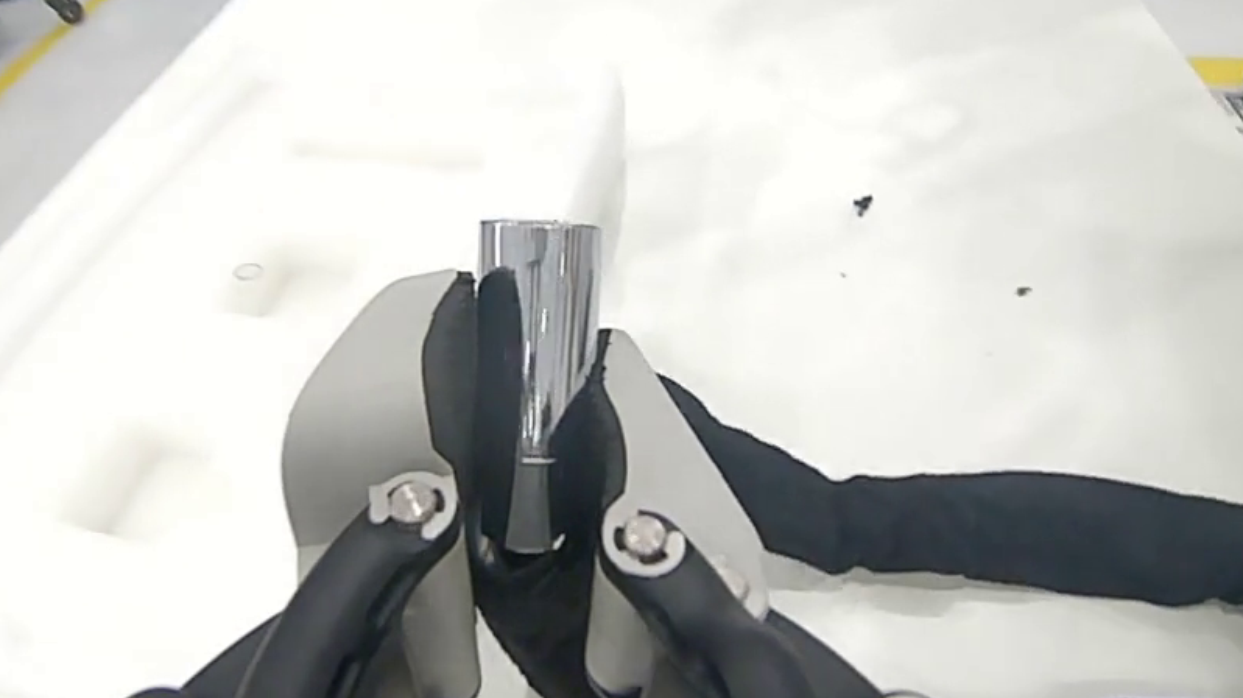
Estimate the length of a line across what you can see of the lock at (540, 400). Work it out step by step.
True size ≈ 5.0 cm
Opposite edges: (540, 220), (540, 547)
Size in pixels = 547 − 220 = 327 px
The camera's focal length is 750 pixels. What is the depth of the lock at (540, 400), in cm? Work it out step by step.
Distance from the camera = focal length × true size ÷ size in pixels = 750 × 5.0 ÷ 327 = 11.5 cm
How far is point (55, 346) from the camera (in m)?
0.269
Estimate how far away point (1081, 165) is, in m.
0.330
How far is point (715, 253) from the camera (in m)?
0.318
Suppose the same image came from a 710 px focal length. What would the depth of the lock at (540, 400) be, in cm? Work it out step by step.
Distance from the camera = focal length × true size ÷ size in pixels = 710 × 5.0 ÷ 327 = 10.9 cm
